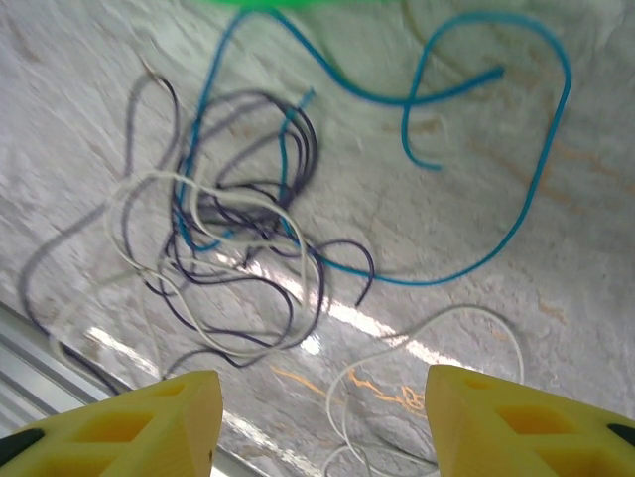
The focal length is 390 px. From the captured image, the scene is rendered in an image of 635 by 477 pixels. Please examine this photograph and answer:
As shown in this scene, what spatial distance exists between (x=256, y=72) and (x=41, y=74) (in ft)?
0.472

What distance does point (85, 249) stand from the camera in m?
0.233

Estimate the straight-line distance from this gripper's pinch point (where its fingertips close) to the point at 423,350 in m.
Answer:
0.089

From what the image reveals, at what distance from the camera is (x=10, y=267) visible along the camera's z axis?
26.0 centimetres

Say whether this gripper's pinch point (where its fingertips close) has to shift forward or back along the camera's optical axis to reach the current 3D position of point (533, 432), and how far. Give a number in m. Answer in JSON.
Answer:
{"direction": "back", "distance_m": 0.021}

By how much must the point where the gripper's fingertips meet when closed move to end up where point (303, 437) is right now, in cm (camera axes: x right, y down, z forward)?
(-0.9, 6.6, 10.3)

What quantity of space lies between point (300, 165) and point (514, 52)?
0.095 metres

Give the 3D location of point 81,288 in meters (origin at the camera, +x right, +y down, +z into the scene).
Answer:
(-0.147, 0.031, 0.238)

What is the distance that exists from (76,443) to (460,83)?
159 millimetres

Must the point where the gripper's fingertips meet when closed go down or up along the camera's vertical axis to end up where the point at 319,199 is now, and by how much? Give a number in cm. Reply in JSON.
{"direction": "up", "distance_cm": 5.3}

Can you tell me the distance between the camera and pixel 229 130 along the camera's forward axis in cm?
18.7

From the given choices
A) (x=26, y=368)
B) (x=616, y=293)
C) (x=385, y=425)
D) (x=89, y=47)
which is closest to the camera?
(x=616, y=293)

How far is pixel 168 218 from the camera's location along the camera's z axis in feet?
0.680

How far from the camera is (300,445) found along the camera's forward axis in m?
0.198

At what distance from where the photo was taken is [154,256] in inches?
8.44

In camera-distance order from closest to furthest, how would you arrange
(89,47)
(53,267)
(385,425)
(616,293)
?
(616,293) → (385,425) → (89,47) → (53,267)

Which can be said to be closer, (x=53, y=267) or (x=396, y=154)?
(x=396, y=154)

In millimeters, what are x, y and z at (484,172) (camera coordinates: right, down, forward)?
(65, -26, 151)

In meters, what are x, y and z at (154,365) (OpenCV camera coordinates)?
(-0.096, 0.074, 0.226)

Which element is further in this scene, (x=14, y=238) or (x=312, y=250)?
(x=14, y=238)

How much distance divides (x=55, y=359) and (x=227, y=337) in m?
0.141

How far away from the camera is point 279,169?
0.181 metres

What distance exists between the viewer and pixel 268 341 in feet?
0.642

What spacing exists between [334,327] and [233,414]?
0.268 feet

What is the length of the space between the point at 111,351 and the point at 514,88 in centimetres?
25.4

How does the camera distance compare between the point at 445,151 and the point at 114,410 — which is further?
the point at 445,151

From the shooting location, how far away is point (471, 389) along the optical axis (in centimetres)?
7.7
